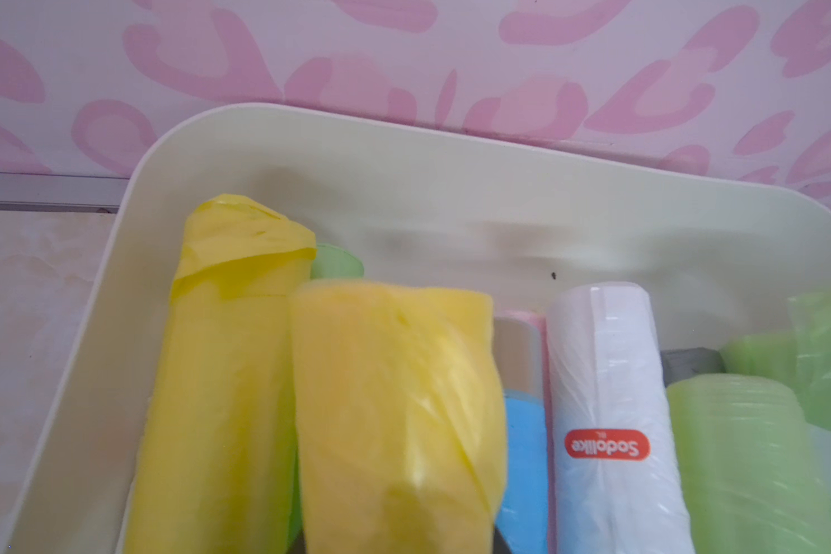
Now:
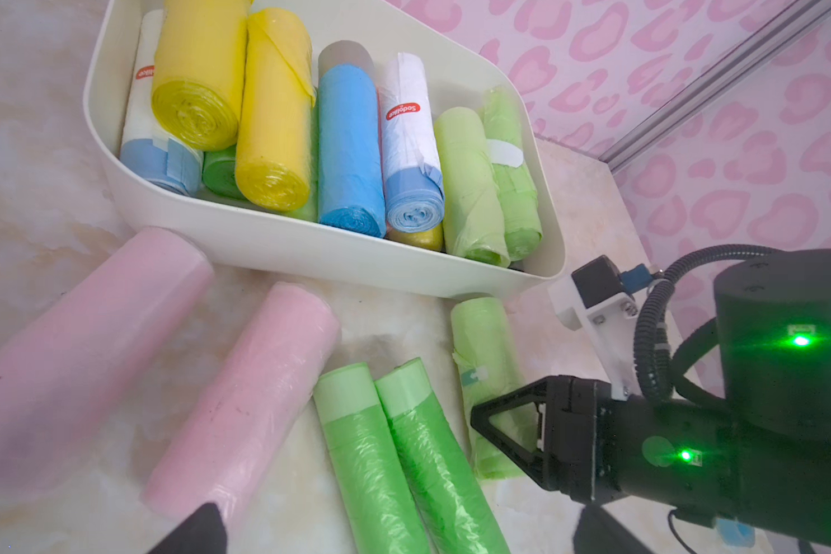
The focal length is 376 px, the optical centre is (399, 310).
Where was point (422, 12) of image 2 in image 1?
[628, 110]
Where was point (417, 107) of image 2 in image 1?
[642, 445]
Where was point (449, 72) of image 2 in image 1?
[693, 218]
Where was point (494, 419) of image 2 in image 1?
out of view
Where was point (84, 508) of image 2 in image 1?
out of view
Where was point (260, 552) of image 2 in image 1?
out of view
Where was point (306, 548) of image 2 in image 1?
out of view
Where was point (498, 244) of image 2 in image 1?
out of view
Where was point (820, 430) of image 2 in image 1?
moved
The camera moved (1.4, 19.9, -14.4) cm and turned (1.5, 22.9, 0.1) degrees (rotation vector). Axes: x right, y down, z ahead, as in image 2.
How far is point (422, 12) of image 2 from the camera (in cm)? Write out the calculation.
In image 1: (628, 110)
Lens distortion: small, but non-square pixels can throw off triangulation
Depth ≈ 41.3 cm
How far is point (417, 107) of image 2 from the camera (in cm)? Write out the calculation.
In image 1: (642, 445)
Lens distortion: small, but non-square pixels can throw off triangulation
Depth ≈ 29.9 cm
